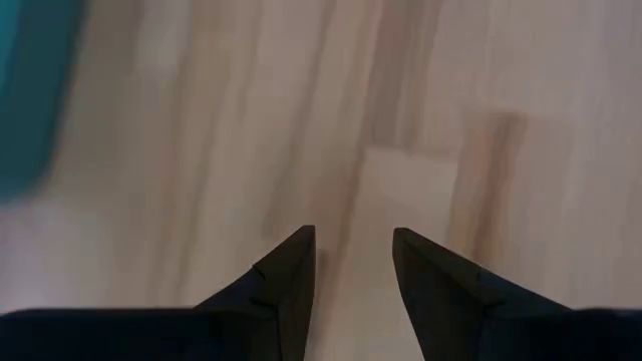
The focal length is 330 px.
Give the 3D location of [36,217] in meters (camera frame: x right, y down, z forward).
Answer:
(-0.142, 0.017, 0.160)

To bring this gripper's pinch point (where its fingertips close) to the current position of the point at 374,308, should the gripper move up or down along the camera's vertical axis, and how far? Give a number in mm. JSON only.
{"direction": "down", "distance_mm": 37}

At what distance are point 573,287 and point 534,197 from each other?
4.3cm

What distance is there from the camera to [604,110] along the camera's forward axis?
139 millimetres

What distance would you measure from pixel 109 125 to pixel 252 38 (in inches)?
3.21

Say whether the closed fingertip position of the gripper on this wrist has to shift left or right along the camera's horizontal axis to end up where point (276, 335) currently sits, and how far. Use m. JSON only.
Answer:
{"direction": "left", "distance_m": 0.018}

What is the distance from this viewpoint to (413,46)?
14.6 cm

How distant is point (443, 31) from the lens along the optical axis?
0.145m

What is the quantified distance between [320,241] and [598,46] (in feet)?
0.488

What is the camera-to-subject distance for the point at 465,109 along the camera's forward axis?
0.473 ft

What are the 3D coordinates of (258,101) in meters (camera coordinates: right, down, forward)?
(-0.030, -0.038, 0.151)

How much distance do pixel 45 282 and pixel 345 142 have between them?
0.163 m

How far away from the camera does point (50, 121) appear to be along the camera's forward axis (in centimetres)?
15.6

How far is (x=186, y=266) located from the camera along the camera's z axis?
0.154 meters

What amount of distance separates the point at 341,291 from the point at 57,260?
0.140 meters

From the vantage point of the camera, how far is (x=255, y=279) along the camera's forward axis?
68 mm

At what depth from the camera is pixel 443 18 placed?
0.476 feet

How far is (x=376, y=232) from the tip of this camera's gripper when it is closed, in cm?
4.0

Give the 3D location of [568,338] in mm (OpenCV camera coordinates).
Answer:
(30, 19, 40)

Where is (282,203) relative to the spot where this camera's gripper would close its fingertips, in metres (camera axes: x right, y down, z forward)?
(-0.029, -0.010, 0.041)

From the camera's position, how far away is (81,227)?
0.158 m

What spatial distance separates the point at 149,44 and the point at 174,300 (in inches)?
4.87
